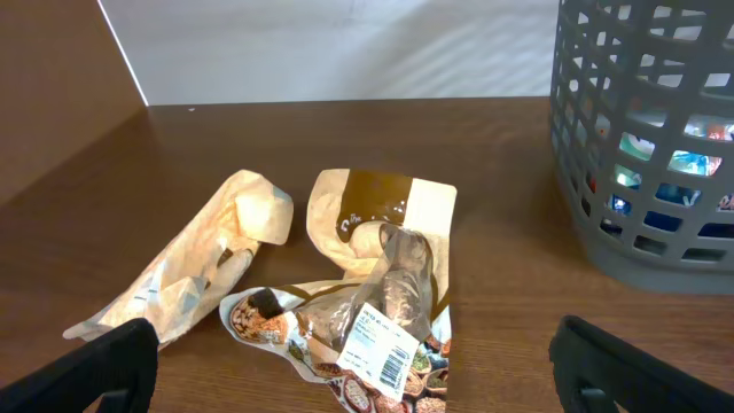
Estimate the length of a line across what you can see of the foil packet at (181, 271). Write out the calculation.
Actual span ≈ 5.9 cm
Edges: (162, 251), (214, 306)
Apparent span = √((214 − 162)² + (306 − 251)²) = 76 px
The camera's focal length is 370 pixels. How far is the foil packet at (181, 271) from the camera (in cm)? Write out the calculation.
Distance from the camera = focal length × actual span / apparent span = 370 × 5.9 / 76 = 28.7 cm
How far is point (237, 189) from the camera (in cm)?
34.9
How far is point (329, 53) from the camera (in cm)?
58.2
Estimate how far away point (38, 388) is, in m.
0.060
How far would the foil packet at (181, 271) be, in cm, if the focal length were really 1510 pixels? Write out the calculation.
Distance from the camera = focal length × actual span / apparent span = 1510 × 5.9 / 76 = 117.2 cm
